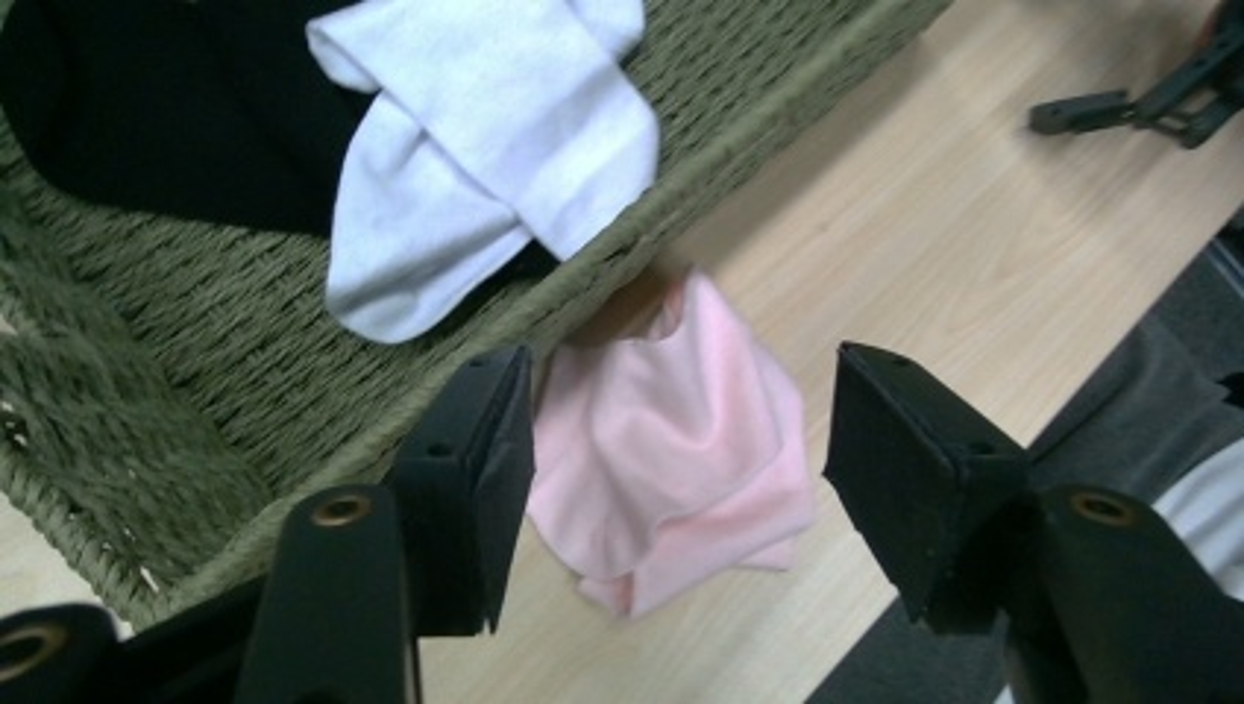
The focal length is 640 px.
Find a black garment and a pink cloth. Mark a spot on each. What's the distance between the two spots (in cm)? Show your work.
Black garment: at (162, 104), depth: about 24.0 cm
Pink cloth: at (676, 441), depth: about 25.2 cm
Offset in the image plane: about 23.5 cm
Depth offset = 25.2 - 24.0 = 1.2 cm
Distance = sqrt(offset in the image plane^2 + depth offset^2) = sqrt(23.5^2 + 1.2^2) = 23.5 cm
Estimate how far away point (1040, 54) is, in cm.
34.4
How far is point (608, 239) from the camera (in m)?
0.162
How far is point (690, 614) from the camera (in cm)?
27.6
